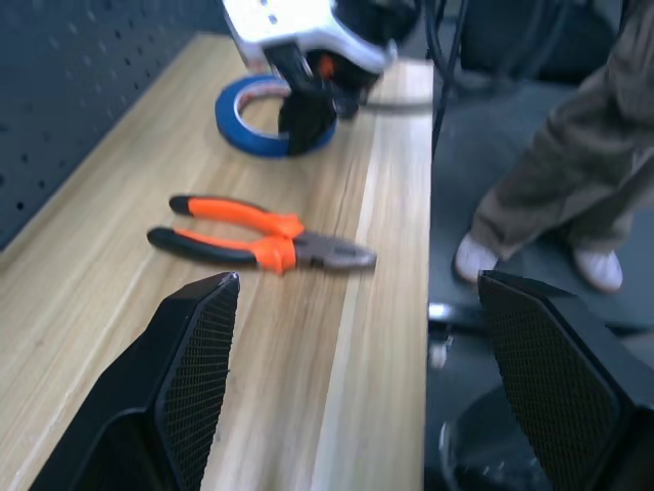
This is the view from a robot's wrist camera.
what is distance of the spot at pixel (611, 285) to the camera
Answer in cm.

98.9

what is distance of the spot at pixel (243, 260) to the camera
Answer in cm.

26.2

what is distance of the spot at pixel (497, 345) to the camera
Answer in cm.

9.4

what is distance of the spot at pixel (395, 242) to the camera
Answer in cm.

28.8

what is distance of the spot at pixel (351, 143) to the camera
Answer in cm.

35.7

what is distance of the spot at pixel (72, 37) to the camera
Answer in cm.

29.6

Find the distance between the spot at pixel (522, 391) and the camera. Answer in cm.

8.1

